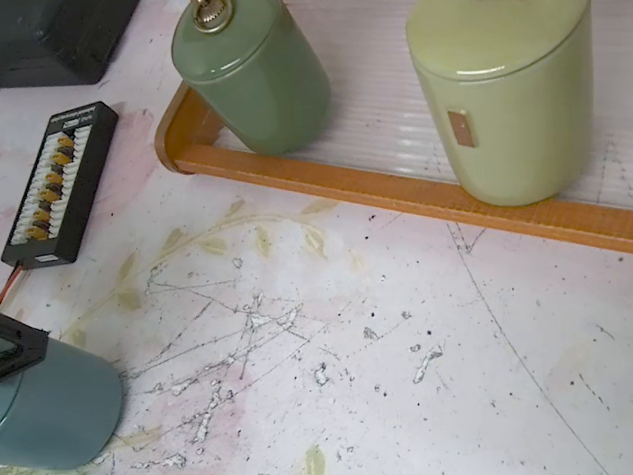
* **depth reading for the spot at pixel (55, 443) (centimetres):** 35.1
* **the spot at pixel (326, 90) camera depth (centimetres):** 38.0
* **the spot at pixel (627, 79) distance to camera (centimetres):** 29.4
